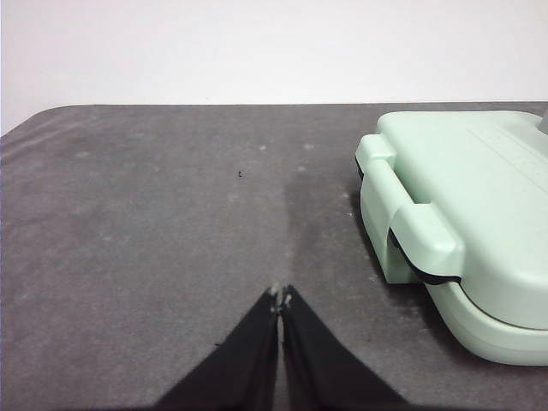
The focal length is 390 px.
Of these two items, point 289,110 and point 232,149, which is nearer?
point 232,149

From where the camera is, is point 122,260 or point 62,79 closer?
point 122,260

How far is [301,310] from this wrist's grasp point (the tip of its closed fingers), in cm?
2.2

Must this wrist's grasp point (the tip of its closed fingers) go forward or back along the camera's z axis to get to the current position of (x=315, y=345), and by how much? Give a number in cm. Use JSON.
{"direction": "back", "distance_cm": 4.0}

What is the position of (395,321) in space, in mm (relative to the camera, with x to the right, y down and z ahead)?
(80, 81, 273)

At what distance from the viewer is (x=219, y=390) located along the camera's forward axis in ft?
0.230

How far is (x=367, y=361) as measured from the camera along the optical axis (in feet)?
0.808

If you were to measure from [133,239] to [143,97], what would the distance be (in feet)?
1.380

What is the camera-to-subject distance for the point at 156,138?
0.556 meters

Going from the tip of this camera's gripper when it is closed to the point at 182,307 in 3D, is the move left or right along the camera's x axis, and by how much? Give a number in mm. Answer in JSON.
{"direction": "left", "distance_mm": 71}

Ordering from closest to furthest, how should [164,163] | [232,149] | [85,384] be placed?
[85,384]
[164,163]
[232,149]

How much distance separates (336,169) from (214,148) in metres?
0.170

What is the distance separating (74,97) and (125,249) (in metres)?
0.471

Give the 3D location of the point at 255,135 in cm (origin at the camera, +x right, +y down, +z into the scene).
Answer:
(-3.6, -10.3, 57.0)

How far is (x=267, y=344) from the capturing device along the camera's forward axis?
92mm

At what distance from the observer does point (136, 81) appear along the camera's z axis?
675 millimetres

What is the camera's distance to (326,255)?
0.333 metres

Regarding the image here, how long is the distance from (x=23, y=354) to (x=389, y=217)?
10.00 inches

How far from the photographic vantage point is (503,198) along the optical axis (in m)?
0.245

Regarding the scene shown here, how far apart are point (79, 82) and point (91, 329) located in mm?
547

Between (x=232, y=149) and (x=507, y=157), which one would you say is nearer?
(x=507, y=157)

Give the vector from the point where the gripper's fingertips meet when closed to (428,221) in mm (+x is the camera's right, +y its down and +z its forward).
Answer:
(89, -20, 115)

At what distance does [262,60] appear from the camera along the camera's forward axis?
67.1 cm

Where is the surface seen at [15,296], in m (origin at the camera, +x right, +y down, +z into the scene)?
(-0.196, 0.067, 0.289)

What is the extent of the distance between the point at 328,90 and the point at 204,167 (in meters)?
0.333

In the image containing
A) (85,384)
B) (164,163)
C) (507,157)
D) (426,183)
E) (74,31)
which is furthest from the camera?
(74,31)

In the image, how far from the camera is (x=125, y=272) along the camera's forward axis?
0.312m
